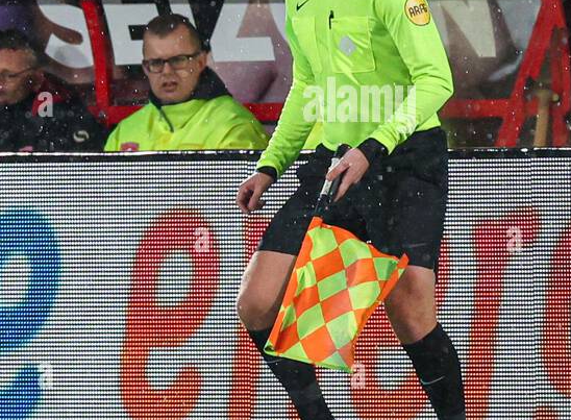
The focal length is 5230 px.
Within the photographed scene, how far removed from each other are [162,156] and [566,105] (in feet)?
24.4

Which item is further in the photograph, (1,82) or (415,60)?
(1,82)

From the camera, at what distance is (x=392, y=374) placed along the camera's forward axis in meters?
14.4

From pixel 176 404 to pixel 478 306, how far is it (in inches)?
35.4

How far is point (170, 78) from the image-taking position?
58.8 ft

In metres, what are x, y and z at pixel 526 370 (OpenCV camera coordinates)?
(0.66, 0.44, 14.33)

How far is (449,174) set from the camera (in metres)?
14.4

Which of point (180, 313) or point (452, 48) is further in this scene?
point (452, 48)

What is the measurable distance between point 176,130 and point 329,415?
12.9ft

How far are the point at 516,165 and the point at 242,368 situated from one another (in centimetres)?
95

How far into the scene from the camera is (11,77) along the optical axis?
62.4ft

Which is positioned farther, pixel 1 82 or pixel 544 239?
pixel 1 82

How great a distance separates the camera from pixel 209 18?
22515mm

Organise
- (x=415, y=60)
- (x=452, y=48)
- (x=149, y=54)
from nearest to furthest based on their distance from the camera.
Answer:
(x=415, y=60), (x=149, y=54), (x=452, y=48)

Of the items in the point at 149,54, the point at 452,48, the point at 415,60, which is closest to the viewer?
the point at 415,60

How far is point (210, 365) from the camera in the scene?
47.7ft

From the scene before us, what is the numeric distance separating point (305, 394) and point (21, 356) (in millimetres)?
1124

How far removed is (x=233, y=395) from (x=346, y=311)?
1.14 meters

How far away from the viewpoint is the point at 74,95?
73.1 feet

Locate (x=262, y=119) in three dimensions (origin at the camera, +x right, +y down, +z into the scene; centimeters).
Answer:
(-9, -36, 2080)

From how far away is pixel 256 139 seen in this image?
713 inches

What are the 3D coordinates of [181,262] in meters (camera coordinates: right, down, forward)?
(-0.29, 0.15, 14.59)

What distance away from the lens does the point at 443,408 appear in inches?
550
